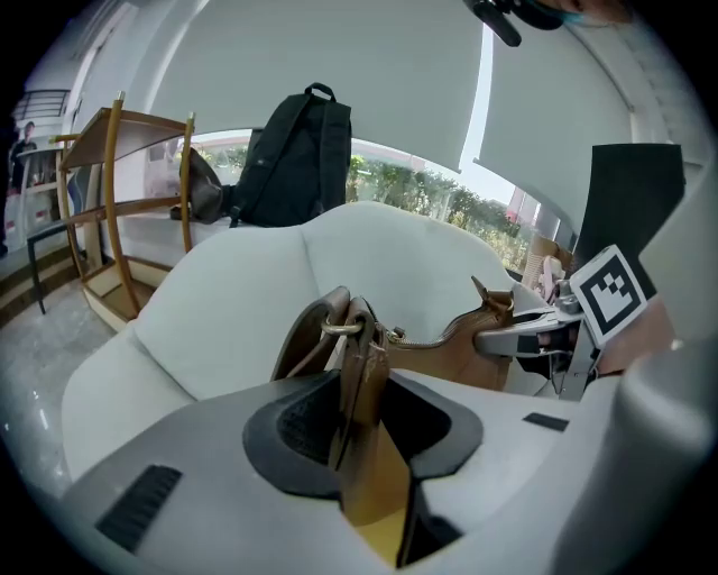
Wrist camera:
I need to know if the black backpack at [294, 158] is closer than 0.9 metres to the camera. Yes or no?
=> yes
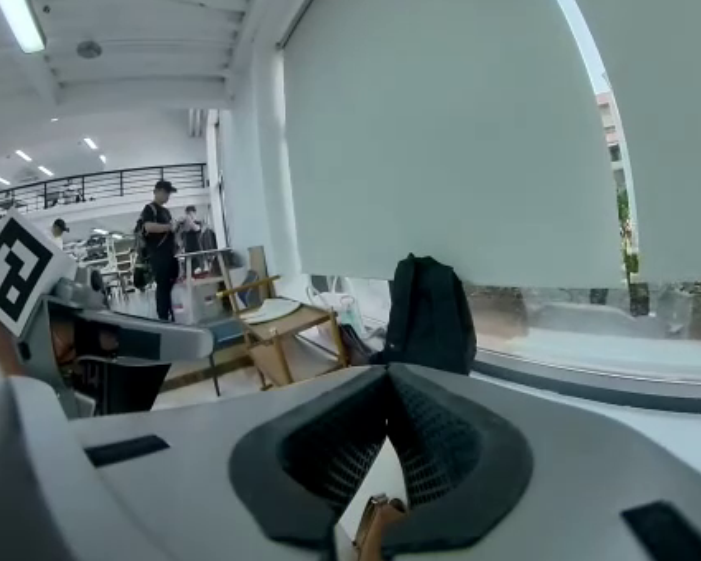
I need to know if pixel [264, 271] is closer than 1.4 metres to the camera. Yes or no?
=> no
